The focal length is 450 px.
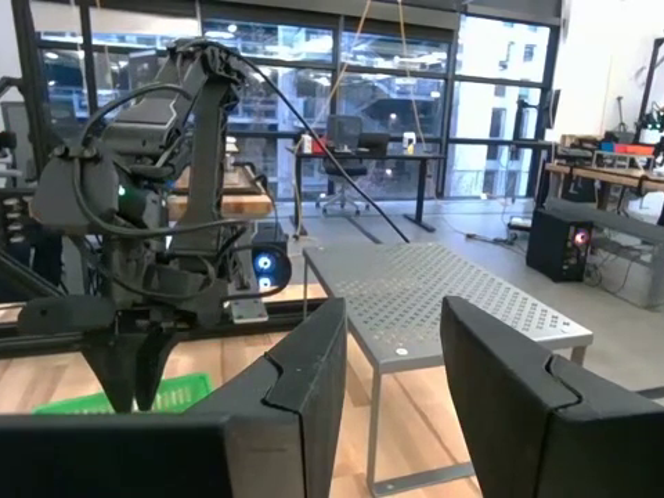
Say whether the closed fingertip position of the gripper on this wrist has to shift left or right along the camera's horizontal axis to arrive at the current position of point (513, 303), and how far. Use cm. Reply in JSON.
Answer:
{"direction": "right", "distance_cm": 17.6}

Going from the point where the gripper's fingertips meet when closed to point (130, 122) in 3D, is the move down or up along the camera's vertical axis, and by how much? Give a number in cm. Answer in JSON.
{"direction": "up", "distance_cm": 13.9}

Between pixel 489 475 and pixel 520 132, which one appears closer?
pixel 489 475

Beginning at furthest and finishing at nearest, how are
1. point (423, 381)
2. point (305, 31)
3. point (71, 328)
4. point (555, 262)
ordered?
1. point (305, 31)
2. point (555, 262)
3. point (423, 381)
4. point (71, 328)

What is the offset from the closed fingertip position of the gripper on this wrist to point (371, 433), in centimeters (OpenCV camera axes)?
(1.7, 14.3, 28.4)

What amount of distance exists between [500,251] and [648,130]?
4.671ft

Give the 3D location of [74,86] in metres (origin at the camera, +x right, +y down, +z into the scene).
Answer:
(-1.939, -1.226, 3.510)

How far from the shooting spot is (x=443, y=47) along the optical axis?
14.438 ft

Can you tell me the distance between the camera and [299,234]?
389.4cm

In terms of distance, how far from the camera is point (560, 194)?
11.272ft

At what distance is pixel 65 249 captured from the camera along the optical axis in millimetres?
1578

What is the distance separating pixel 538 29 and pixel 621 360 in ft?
12.292

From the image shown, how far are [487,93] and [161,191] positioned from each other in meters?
4.800

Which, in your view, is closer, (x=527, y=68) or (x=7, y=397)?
(x=7, y=397)

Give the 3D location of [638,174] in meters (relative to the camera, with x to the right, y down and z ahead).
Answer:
(2.002, -0.483, 2.812)

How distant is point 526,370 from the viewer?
0.069 meters

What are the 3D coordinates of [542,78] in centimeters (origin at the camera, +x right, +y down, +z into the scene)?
(225.9, -182.8, 467.5)

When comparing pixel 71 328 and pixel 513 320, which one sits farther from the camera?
pixel 513 320

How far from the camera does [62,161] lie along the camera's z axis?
36.6 cm

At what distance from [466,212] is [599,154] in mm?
1809

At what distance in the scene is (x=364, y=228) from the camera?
418.9 centimetres

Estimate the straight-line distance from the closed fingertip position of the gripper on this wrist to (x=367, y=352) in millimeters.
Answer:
281

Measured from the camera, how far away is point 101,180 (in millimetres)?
364

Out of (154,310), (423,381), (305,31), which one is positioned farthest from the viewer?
(305,31)

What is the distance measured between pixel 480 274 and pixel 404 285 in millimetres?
111

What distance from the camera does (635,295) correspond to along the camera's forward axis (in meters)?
2.914

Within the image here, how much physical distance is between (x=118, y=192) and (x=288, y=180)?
4093mm
